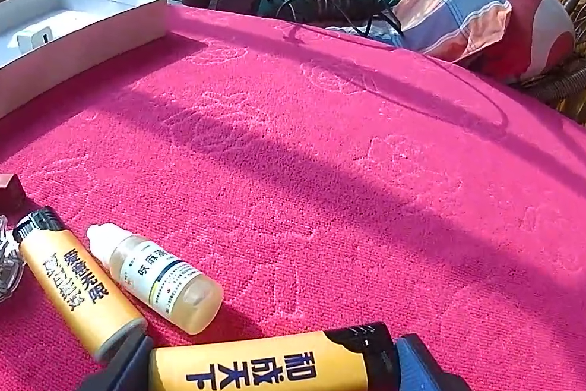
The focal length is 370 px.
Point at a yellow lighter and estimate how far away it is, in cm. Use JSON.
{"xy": [325, 366], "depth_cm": 10.7}
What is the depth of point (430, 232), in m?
0.164
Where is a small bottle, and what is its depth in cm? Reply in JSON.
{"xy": [141, 267], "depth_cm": 11.8}
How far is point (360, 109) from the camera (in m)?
0.227
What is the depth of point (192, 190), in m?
0.169
